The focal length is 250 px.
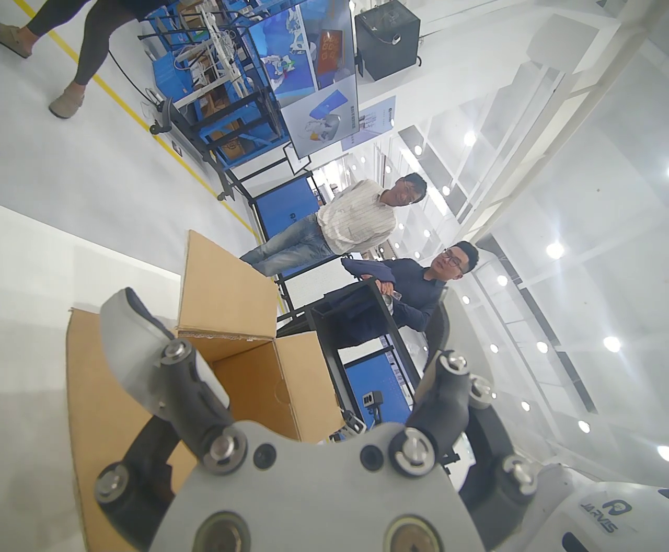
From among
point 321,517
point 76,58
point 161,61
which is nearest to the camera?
point 321,517

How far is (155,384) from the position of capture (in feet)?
0.26

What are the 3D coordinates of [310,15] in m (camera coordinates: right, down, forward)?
(-0.070, -1.927, 1.707)

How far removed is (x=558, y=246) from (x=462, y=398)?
236.65 inches

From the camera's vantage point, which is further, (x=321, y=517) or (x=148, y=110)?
(x=148, y=110)

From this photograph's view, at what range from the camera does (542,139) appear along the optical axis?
380.4 centimetres

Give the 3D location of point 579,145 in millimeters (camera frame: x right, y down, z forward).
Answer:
(4193, -2182, 3696)

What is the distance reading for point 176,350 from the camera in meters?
0.08

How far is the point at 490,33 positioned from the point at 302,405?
4928 mm

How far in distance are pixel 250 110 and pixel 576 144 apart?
507.3cm

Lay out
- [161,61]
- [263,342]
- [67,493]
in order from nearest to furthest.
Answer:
[67,493], [263,342], [161,61]

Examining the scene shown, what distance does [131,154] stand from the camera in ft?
5.08

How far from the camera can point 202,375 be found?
7.9 cm

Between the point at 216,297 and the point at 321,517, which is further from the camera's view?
the point at 216,297

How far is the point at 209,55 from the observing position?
8.187 ft

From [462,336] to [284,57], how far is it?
2528 millimetres

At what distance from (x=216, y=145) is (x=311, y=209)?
145.2 centimetres

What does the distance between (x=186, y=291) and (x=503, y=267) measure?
6847mm

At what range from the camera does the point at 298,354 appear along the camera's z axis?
1.864 ft

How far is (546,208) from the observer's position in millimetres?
4324

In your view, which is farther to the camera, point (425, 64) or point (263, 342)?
point (425, 64)

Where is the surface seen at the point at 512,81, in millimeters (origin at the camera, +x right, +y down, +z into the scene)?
(3038, -3130, 3654)

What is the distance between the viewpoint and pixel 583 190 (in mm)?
3764
